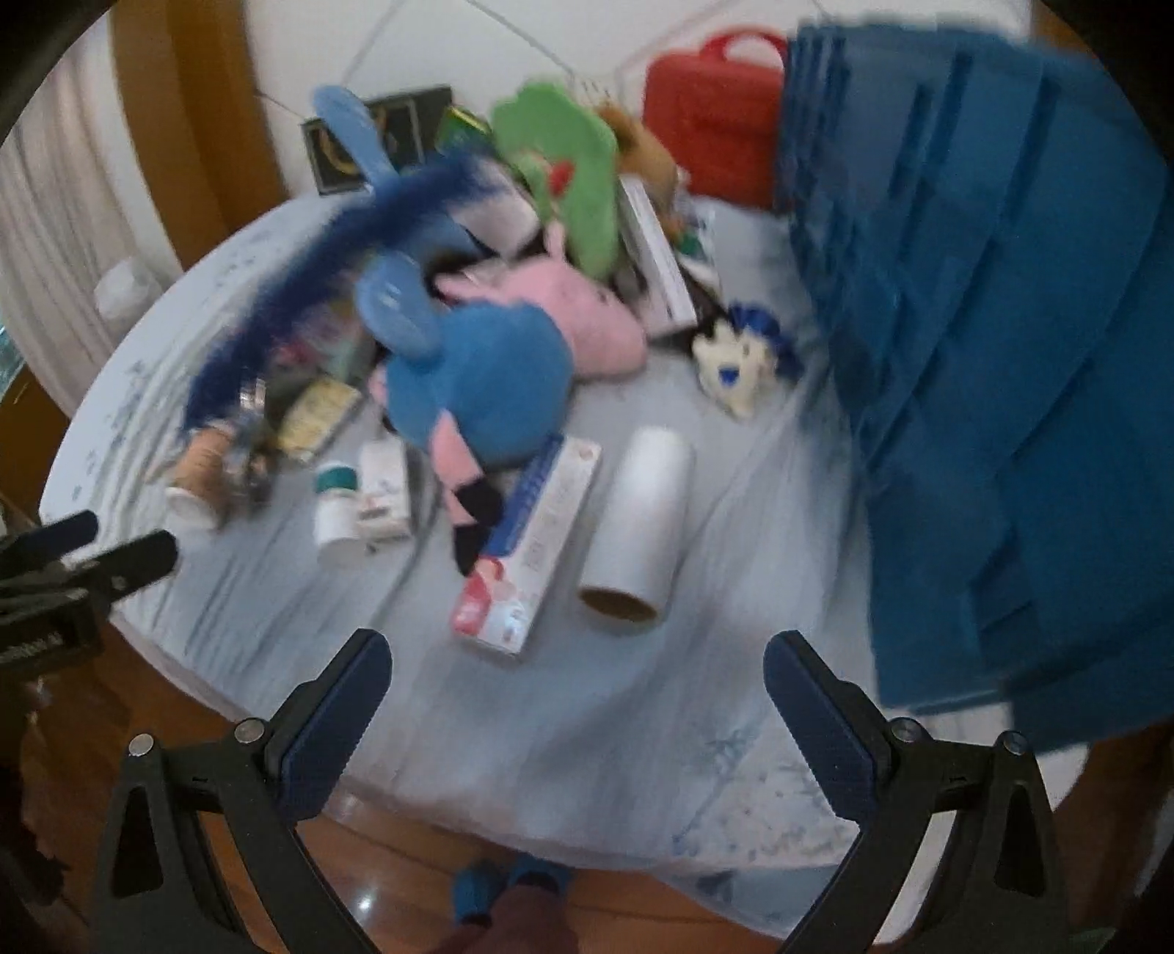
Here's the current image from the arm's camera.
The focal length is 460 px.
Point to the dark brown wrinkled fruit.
Not in this picture

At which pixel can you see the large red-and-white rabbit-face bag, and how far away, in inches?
Not in the image

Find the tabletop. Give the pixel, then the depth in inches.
(661, 705), 8 inches

